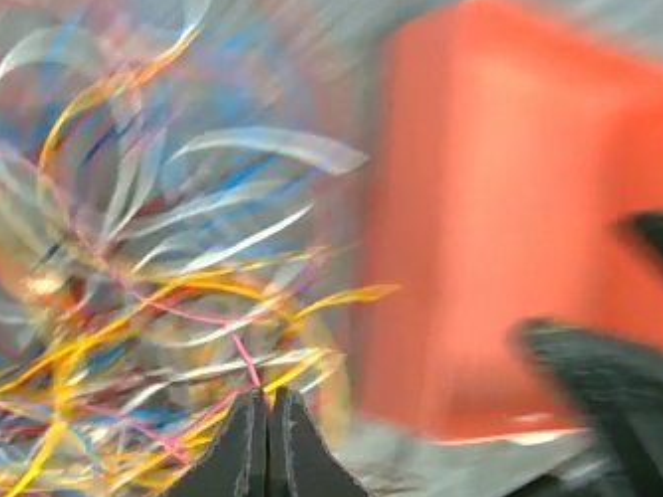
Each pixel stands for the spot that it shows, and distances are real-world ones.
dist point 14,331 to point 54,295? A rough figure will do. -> 20 millimetres
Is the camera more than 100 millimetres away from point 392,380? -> Yes
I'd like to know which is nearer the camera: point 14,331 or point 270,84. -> Point 14,331
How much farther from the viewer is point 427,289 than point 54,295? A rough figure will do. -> 50 millimetres
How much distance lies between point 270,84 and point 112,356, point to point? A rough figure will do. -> 141 millimetres
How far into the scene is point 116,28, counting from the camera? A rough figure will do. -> 314 millimetres
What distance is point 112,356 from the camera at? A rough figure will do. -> 308 millimetres
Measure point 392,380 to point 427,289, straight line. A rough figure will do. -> 46 millimetres
